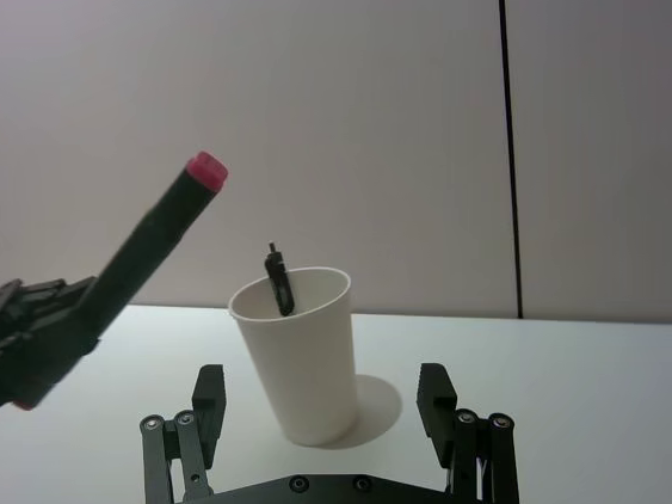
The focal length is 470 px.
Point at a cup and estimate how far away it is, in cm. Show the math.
Pixel: (302, 350)
Endpoints: (251, 359), (353, 354)
Apparent span = sqrt((353 - 251)^2 + (359 - 354)^2) = 102 px
Real span ≈ 7.1 cm
Depth = focal length * real span / apparent span = 470 * 7.1 / 102 = 32.7 cm
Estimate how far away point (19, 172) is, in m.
0.709
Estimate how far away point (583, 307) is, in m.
0.422
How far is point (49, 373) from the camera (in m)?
0.181
